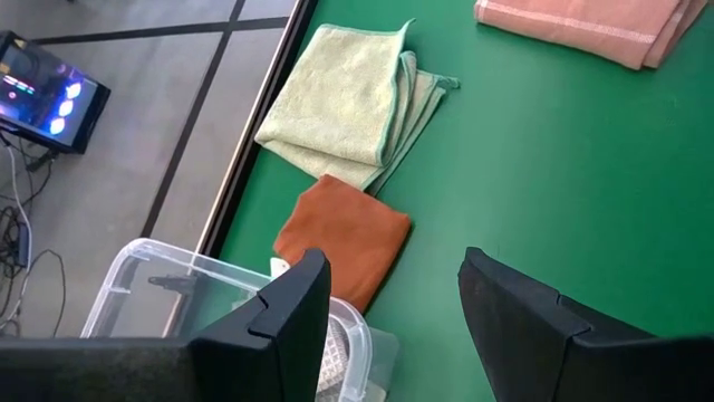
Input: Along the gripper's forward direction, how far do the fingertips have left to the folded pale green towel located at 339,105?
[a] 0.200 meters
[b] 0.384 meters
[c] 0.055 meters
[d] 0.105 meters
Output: b
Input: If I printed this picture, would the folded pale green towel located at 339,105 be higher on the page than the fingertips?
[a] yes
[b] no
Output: a
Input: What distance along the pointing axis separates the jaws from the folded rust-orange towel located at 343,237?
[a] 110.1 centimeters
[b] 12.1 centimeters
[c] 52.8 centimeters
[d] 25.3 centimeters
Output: d
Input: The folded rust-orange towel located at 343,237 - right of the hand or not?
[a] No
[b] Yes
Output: a
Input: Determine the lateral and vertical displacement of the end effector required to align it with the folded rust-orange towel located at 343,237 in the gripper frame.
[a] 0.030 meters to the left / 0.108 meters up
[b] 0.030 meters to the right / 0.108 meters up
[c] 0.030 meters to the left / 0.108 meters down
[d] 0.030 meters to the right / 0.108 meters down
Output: c
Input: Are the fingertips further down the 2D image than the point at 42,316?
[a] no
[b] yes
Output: a
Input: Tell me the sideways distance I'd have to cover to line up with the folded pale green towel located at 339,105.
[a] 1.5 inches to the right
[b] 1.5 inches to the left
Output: b
